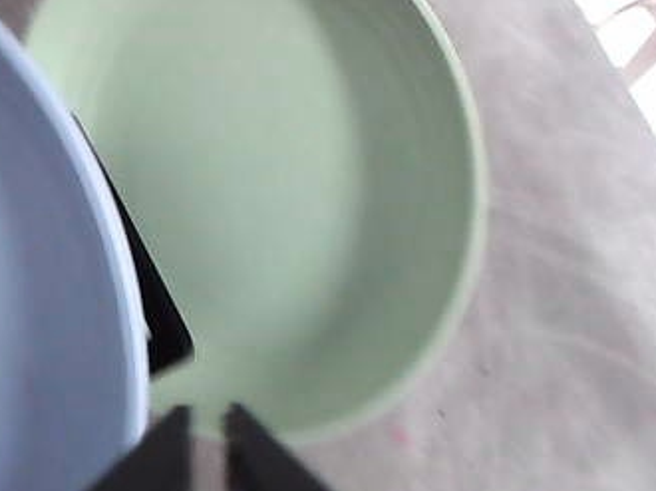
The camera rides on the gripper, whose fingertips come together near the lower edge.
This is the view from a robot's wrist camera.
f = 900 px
distance left right from fingers to the green plate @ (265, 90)? A rough figure will do. 21 millimetres right
How far forward until the jaws are level with the green plate? A rough figure will do. 240 millimetres
Vertically, in the tool's frame, how far is it from the tool tip's line to the green plate? A rough figure will do. 8 millimetres up
